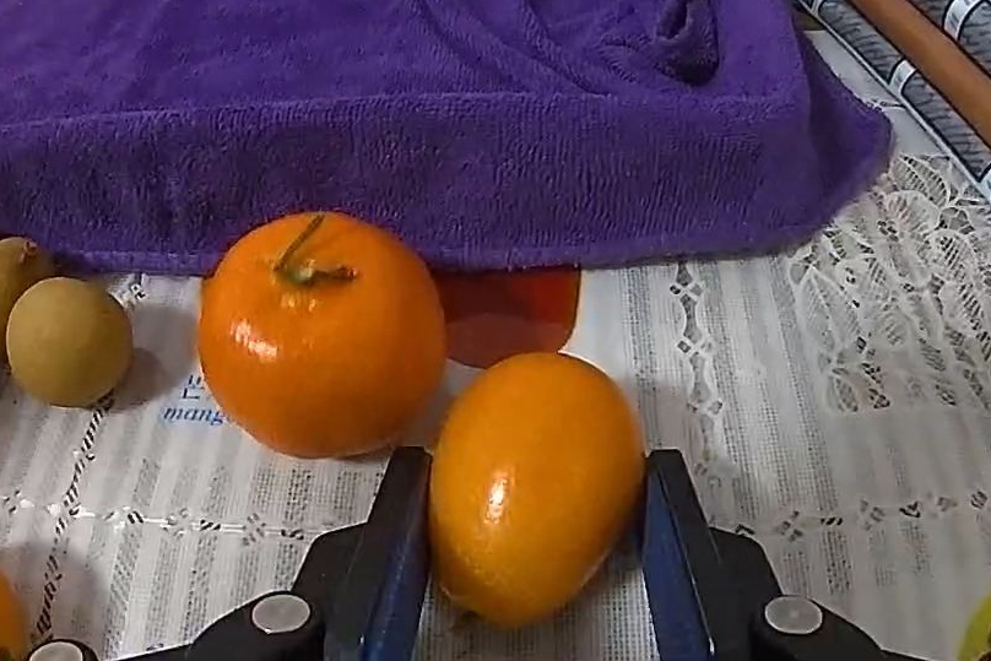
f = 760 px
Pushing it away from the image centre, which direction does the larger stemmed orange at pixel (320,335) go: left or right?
left
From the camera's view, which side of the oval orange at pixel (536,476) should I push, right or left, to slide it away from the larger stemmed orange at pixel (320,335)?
left
